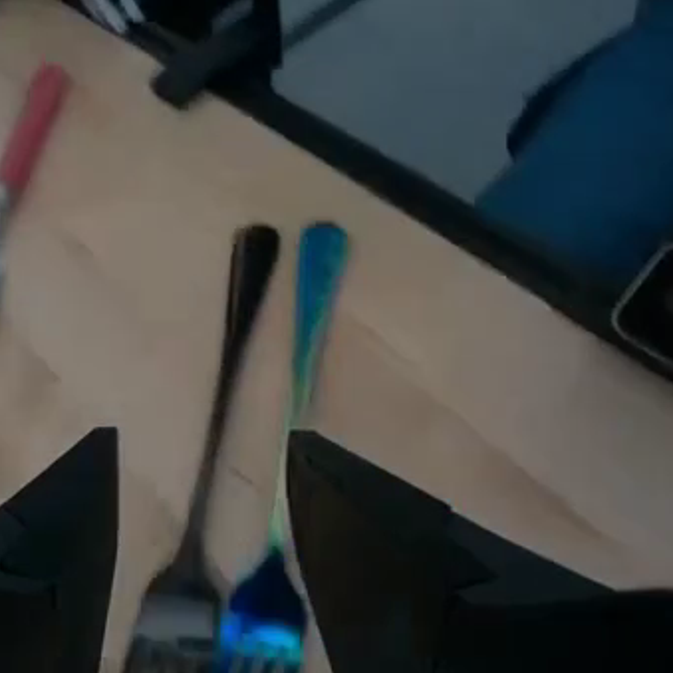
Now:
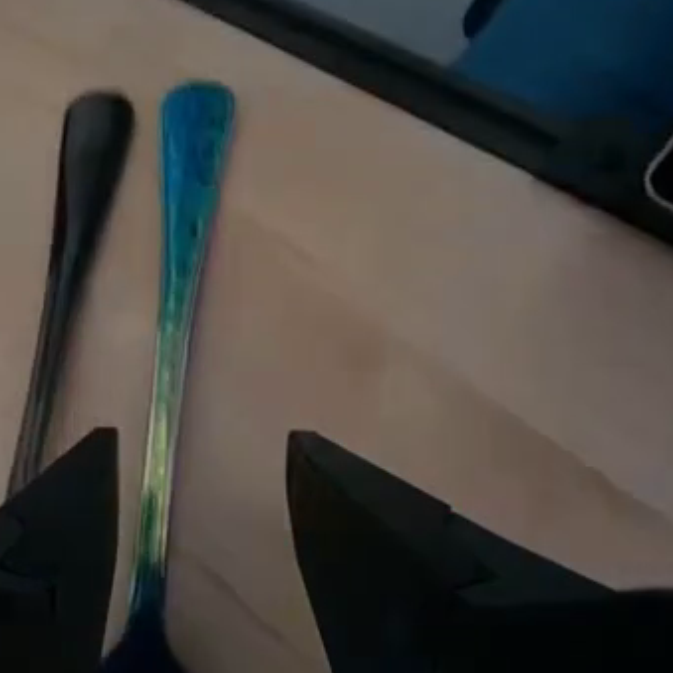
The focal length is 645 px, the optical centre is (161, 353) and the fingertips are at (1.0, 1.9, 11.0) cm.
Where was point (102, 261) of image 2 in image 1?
[255, 337]
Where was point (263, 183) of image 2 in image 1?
[367, 294]
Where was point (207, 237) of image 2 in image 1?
[325, 327]
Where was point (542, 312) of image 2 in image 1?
[547, 402]
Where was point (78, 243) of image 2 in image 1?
[240, 325]
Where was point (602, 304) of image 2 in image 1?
[587, 400]
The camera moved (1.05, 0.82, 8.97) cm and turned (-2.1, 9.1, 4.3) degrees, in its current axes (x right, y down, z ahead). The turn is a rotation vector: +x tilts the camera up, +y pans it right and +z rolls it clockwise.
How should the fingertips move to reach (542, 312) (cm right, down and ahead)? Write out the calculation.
Same point in image 1: (547, 402)
Lens distortion: small
With the camera's turn undone = (547, 402) rotated by (2.1, -9.1, -4.3) degrees = (420, 352)
Shift in x = 420 - 542 = -122 px
Pixels from centre = 420 - 161 = 259 px
Depth = (focal length · move right - pixels from centre · move ahead) / shift = (645 · 1.05 - 259 · 8.97) / (-122) = (677.25 - 2323.23) / (-122) = -1645.98 / (-122) = 13.5 cm
Right of the camera = (x - centre x) · depth / focal length = (542 - 161) · 13.5 / 645 = 8.0 cm
Down from the camera = (y - centre y) · depth / focal length = (312 - 353) · 13.5 / 645 = -0.9 cm
Offset = (right, down, depth) - fingertips = (8.0, -0.9, 13.5) - (1.0, 1.9, 11.0) = (7.0, -2.8, 2.5) cm
Between the fingers? no
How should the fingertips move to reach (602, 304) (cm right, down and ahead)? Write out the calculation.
Same point in image 1: (587, 400)
Lens distortion: small
With the camera's turn undone = (587, 400) rotated by (2.1, -9.1, -4.3) degrees = (454, 348)
Shift in x = 454 - 602 = -148 px
Pixels from centre = 454 - 161 = 293 px
Depth = (focal length · move right - pixels from centre · move ahead) / shift = (645 · 1.05 - 293 · 8.97) / (-148) = (677.25 - 2628.21) / (-148) = -1950.96 / (-148) = 13.2 cm
Right of the camera = (x - centre x) · depth / focal length = (602 - 161) · 13.2 / 645 = 9.0 cm
Down from the camera = (y - centre y) · depth / focal length = (304 - 353) · 13.2 / 645 = -1.0 cm
Offset = (right, down, depth) - fingertips = (9.0, -1.0, 13.2) - (1.0, 1.9, 11.0) = (8.0, -2.9, 2.2) cm
Between the fingers? no
